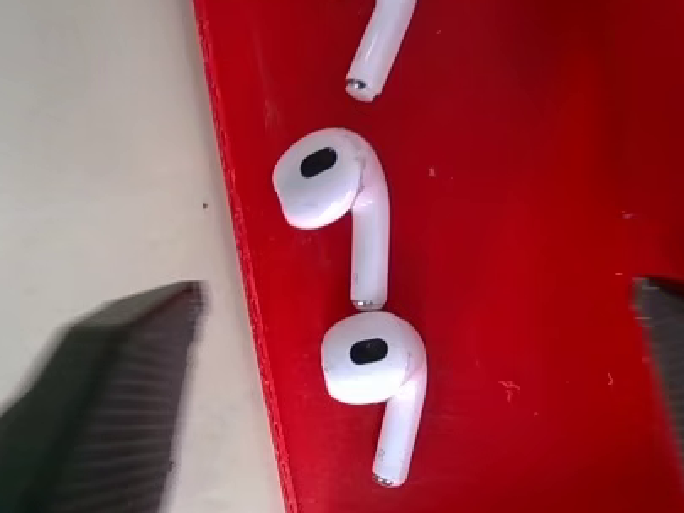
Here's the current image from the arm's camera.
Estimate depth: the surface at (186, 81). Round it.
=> 13 centimeters.
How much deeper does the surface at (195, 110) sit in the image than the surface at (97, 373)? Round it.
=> 6 centimeters.
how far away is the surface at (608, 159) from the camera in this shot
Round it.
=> 12 centimeters.
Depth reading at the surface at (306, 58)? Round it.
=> 12 centimeters.
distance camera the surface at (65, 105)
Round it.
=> 13 centimeters.
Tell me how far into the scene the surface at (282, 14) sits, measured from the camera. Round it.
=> 12 centimeters.
